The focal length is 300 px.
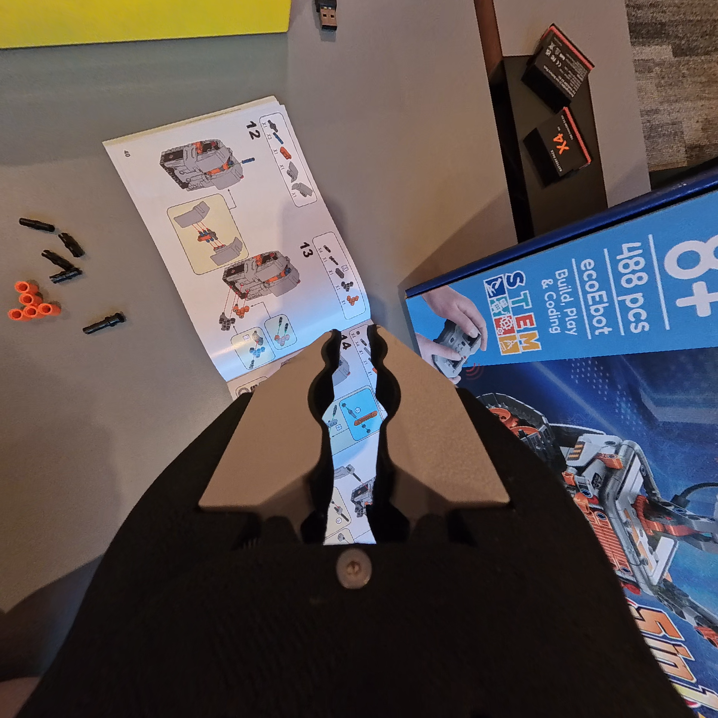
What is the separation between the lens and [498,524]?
6.0cm

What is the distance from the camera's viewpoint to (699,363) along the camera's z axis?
4.95 inches

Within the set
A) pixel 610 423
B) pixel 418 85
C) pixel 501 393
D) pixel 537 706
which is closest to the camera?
pixel 537 706

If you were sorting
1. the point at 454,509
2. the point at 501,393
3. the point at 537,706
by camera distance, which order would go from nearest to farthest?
the point at 537,706
the point at 454,509
the point at 501,393

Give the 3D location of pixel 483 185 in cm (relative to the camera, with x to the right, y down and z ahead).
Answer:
(11.4, -15.9, 27.7)

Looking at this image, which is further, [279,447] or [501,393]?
[501,393]

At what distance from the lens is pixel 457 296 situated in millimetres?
203

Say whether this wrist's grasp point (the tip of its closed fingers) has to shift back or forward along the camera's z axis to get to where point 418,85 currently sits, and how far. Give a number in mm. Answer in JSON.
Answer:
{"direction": "forward", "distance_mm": 105}

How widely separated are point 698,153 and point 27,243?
2.198m

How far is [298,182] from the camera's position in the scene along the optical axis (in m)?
0.235

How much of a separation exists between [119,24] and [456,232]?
10.75 inches

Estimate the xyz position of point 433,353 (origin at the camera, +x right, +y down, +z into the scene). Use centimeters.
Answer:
(5.8, -0.4, 23.1)

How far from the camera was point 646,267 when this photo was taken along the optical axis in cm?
13.0

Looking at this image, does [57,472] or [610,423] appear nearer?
[610,423]

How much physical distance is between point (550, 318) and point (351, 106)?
23.0cm

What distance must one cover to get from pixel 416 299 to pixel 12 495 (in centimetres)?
30.7

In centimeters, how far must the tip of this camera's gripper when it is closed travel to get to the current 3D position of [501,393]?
11.2

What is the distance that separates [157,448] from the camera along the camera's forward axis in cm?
22.0

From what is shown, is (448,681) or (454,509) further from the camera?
(454,509)

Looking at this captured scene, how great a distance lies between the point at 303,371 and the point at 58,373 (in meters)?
0.209

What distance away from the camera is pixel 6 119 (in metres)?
0.193

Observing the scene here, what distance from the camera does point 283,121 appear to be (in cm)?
23.2

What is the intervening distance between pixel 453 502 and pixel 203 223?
243 mm

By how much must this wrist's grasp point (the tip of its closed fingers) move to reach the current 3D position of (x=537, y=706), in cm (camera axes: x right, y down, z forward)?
(2.4, 5.6, -11.6)

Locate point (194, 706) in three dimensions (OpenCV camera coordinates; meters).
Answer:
(-0.020, 0.043, 0.037)

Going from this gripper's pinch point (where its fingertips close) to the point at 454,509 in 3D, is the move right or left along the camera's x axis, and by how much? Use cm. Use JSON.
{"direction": "right", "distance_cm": 2.2}

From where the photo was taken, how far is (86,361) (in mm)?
208
